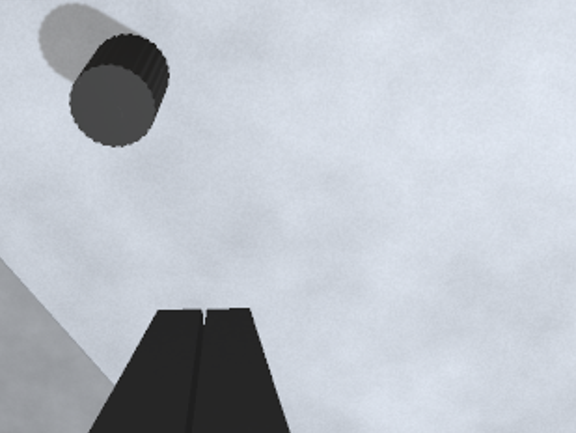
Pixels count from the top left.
| the cap at 120,90 depth | 0.202 m |
| point 64,73 range from camera | 0.227 m |
| depth to point 329,264 | 0.253 m |
